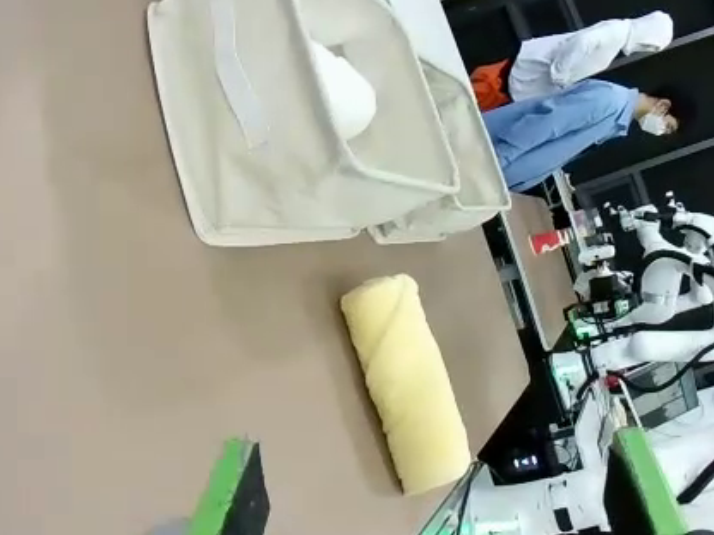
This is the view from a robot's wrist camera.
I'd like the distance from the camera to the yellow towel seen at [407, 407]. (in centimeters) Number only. 58.3
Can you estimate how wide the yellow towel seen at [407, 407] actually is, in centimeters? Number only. 7.8
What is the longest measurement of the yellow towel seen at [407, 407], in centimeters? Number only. 21.0
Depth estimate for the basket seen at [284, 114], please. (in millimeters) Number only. 416
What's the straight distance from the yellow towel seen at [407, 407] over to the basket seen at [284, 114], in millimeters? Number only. 301
